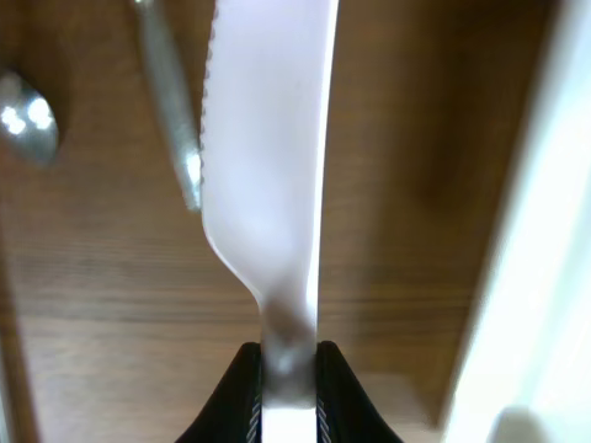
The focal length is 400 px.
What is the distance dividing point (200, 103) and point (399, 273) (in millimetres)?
128

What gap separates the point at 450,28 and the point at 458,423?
220mm

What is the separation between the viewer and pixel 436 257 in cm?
20.6

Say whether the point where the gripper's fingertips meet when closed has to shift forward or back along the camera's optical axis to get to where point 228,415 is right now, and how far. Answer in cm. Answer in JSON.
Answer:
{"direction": "back", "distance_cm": 3.4}

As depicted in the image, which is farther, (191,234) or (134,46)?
(191,234)

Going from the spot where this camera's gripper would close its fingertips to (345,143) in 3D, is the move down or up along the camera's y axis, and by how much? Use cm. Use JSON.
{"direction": "up", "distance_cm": 7.0}

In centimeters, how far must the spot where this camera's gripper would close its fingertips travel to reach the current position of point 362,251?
11.5

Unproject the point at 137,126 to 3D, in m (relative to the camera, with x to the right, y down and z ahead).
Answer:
(-0.070, -0.042, 0.177)

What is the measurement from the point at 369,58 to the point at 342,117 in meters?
0.027

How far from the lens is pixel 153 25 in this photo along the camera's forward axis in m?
0.163

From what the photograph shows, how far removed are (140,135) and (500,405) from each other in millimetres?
250

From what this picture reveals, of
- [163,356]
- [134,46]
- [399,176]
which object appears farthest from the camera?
[163,356]

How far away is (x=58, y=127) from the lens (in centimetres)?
17.5

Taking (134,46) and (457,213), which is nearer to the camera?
(134,46)

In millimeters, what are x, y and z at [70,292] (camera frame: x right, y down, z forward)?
(-114, 36, 202)

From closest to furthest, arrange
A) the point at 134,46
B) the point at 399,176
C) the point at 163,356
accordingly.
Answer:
the point at 134,46
the point at 399,176
the point at 163,356

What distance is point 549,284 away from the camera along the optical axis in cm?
21.5

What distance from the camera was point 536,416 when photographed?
240 millimetres

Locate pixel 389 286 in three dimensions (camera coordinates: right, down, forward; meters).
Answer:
(0.049, 0.034, 0.210)

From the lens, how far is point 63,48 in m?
0.165

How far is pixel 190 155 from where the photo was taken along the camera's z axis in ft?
0.597

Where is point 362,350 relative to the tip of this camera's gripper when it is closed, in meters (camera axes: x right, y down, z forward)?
(0.039, 0.038, 0.127)

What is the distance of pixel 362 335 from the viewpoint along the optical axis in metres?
0.219

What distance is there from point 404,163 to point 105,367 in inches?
7.54

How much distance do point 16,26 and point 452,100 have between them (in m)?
0.188

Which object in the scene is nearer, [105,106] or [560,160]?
[105,106]

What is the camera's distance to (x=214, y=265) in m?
0.201
